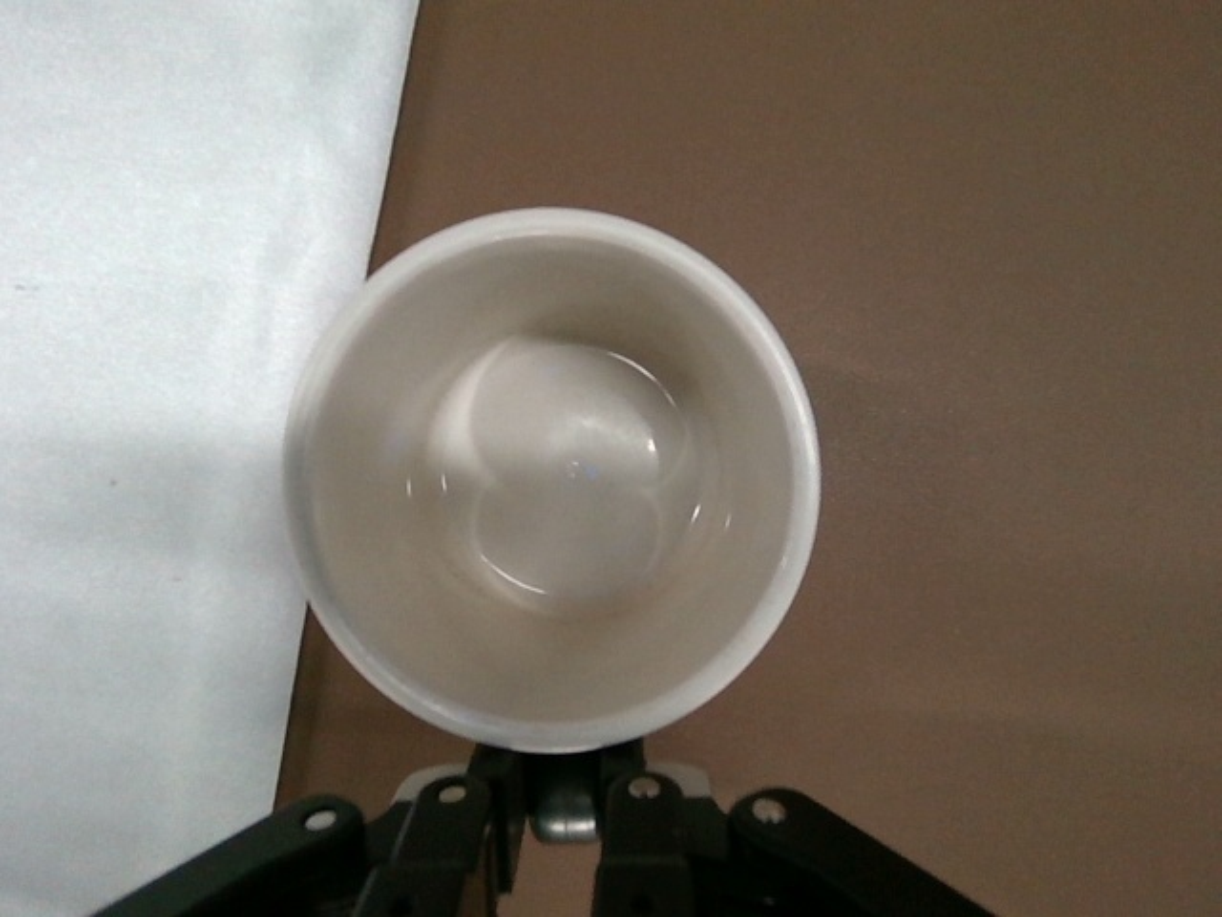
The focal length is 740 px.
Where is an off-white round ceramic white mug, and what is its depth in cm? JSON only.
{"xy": [554, 457], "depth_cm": 19.6}
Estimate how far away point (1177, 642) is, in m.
0.214
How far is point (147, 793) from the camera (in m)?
0.212
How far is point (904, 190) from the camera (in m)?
0.213
